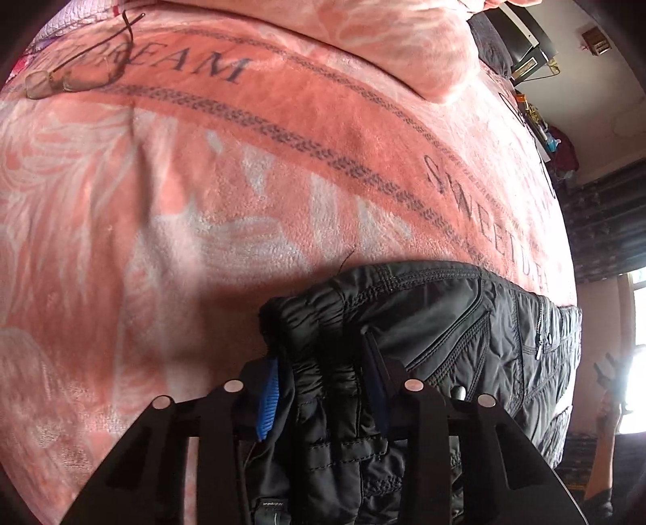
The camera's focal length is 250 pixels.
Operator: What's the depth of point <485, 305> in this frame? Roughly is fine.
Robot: 7in
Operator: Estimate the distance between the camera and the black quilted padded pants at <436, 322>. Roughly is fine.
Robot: 5in
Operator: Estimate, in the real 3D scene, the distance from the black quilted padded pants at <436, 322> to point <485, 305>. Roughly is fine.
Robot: 3in
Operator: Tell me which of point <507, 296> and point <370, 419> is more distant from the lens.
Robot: point <507, 296>
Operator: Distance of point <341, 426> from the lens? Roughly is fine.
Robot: 4in
